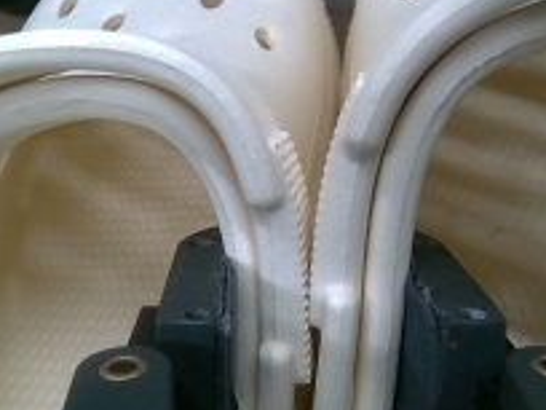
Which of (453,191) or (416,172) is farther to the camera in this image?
(453,191)

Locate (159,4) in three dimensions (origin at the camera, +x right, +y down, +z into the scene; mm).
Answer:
(-27, -48, 141)

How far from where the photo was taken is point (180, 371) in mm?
75

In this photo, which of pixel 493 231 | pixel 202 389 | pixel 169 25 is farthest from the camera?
pixel 493 231

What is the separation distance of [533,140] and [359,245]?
4.47 inches

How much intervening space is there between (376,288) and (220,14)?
81 millimetres

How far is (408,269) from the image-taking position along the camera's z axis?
9.0 cm

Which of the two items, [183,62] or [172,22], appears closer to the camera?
[183,62]

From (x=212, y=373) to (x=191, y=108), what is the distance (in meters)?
0.042

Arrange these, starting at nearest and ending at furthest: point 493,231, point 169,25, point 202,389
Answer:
point 202,389 → point 169,25 → point 493,231

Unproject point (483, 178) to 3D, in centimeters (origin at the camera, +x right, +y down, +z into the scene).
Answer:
(6.4, -0.8, 18.0)

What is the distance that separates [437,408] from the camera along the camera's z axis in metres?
0.076

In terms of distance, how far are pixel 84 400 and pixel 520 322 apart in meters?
0.138

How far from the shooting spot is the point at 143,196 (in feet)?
0.629

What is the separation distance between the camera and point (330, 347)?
88 mm

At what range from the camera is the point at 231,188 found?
94 mm

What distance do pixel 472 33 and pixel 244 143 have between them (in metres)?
0.036

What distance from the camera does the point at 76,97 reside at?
0.095 meters

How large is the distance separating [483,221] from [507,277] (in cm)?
1.8

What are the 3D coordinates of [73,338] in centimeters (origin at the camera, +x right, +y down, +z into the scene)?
(-6.3, 4.2, 18.0)

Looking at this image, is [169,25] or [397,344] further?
[169,25]

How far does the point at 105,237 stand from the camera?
0.189 meters

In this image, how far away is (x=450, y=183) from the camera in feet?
0.596
